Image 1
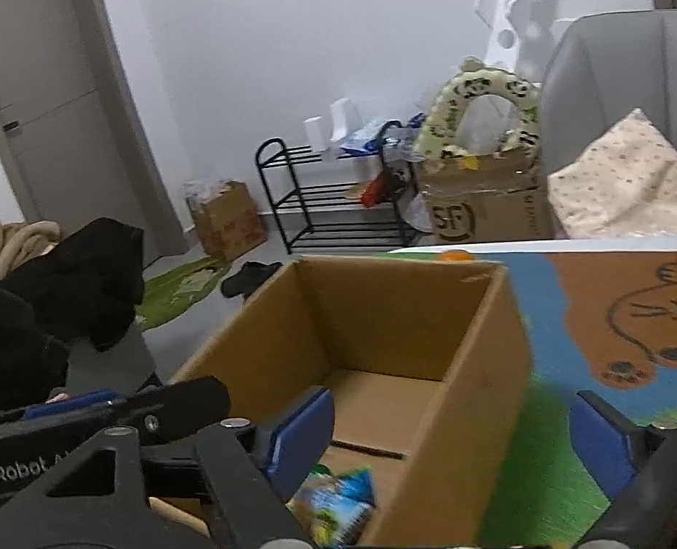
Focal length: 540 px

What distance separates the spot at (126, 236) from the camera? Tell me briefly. 1.60 m, roughly.
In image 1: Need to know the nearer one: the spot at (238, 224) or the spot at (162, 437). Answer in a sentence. The spot at (162, 437) is nearer the lens.
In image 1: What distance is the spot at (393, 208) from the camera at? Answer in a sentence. I'd estimate 2.10 m.
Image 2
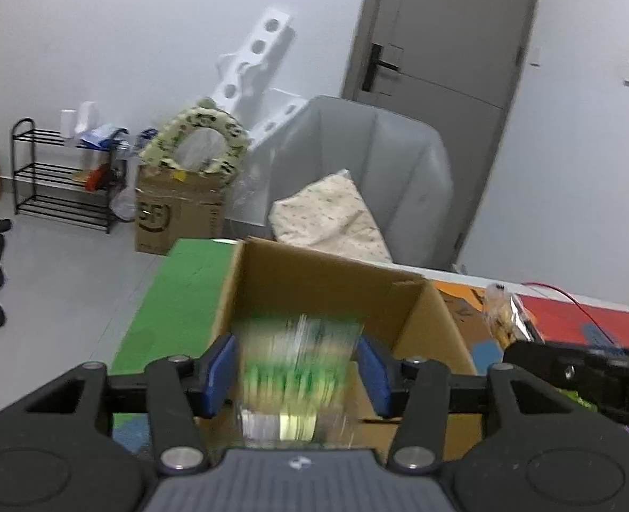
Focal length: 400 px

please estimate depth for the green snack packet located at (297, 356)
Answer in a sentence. The depth is 0.14 m.
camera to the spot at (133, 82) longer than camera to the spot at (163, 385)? Yes.
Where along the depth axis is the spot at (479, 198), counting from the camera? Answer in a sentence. It's 2.04 m away.
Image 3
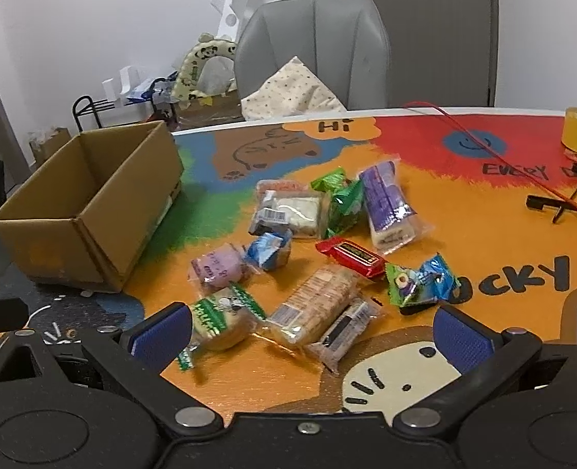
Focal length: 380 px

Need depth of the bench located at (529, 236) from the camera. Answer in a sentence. That's 0.34 m.
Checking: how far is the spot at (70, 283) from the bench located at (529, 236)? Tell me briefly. About 0.49 m, straight-line.
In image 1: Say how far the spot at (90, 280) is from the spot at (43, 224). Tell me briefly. Just about 0.49 m.
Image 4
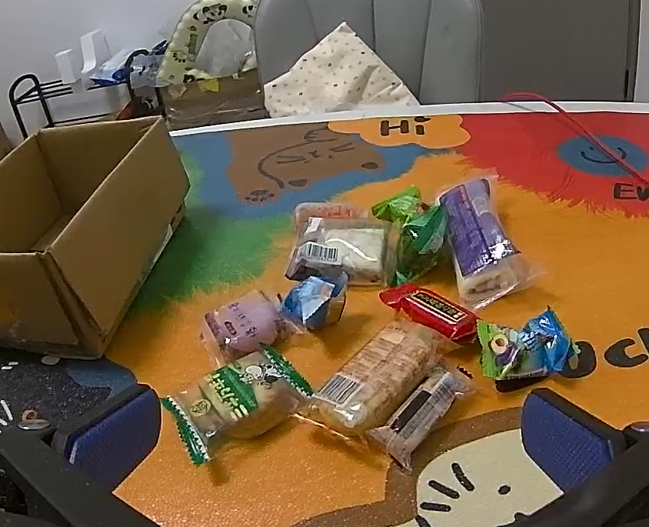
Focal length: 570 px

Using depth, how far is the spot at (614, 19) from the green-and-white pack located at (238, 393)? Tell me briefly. Just about 2.04 m.
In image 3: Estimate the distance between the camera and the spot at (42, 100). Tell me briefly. Looks like 2.27 m.
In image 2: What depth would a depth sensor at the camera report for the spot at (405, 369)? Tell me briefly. About 0.11 m from the camera.
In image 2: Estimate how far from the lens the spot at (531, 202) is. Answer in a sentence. The camera is 1.59 m from the spot at (531, 202).
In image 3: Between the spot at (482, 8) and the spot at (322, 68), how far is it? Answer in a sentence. I get 1.18 m.
